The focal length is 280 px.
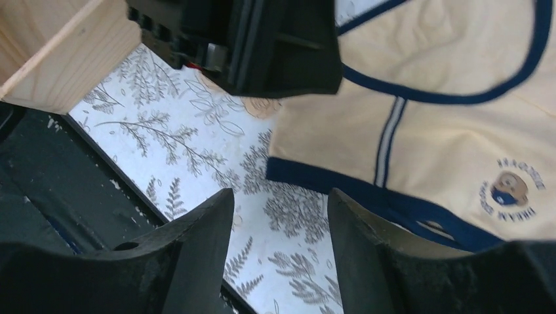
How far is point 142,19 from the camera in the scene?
120mm

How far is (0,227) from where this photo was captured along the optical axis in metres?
0.229

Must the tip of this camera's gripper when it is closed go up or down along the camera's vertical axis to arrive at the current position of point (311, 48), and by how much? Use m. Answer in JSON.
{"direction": "up", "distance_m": 0.070}

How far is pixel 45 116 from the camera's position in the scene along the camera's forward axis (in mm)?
233

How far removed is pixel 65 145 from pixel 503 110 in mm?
325

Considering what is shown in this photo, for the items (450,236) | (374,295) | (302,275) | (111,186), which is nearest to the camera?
(374,295)

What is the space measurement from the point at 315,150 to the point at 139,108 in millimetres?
141

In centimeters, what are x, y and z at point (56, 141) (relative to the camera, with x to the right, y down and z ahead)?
(-18.4, -1.5, 23.0)

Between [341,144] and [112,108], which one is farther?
[112,108]

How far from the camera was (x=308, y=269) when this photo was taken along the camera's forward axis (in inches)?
7.77

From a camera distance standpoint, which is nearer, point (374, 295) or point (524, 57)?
point (374, 295)

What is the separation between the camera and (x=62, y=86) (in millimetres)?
206

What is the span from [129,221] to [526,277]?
0.780ft

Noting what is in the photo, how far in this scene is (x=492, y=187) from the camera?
18.3 cm

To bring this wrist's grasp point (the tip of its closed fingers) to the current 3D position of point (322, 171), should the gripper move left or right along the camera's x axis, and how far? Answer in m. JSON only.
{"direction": "right", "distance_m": 0.030}

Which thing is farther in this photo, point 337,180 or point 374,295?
point 337,180

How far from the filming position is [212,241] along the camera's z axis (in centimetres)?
10.7

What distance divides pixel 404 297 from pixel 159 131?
207 mm

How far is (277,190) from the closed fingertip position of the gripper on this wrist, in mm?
54

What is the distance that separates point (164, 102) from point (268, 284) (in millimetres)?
158

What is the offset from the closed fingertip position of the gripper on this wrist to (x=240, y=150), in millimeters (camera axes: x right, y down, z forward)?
(-28, -26, 59)

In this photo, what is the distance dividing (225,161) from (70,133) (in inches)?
5.29

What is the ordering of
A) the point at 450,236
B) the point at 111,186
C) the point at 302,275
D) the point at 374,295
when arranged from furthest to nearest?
the point at 111,186 > the point at 302,275 > the point at 450,236 > the point at 374,295

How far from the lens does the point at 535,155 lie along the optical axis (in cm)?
18.0

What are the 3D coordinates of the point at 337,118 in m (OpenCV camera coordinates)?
(0.040, -0.029, 0.199)

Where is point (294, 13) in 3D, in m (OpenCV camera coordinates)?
(0.006, -0.060, 0.116)

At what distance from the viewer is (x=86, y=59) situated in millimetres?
202
